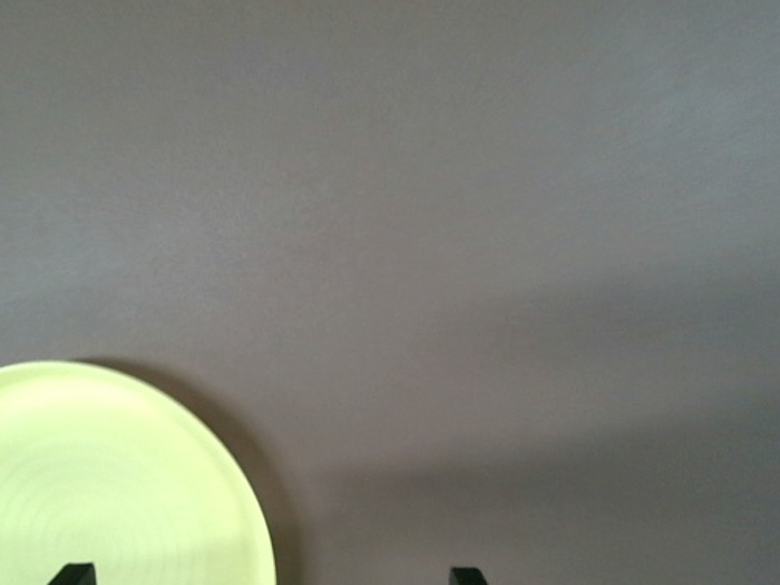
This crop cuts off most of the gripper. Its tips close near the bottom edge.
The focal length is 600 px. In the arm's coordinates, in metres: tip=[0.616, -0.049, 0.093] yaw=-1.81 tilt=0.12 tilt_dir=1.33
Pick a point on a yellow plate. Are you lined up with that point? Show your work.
Yellow plate: pixel (42, 466)
Where the gripper would land: (318, 478)
Gap right in the image ≈ -0.123 m
Gap up in the image ≈ 0.004 m
Image right, in the arm's axes = (cos(yaw), sin(yaw)) = (cos(-1.81), sin(-1.81)) = (-0.237, -0.972)
Image up, in the arm's axes = (-sin(yaw), cos(yaw)) = (0.972, -0.237)
Move = gap right * image right + gap up * image up = -0.123 * (-0.237, -0.972) + 0.004 * (0.972, -0.237) = (0.033, 0.119) m
Target = tip + move = (0.616, -0.049) + (0.033, 0.119) = (0.649, 0.070) m
Length of the move = sqrt(0.033^2 + 0.119^2) = 0.123 m
Lined up (within 0.02 m)? 0.123 >= 0.02, so no
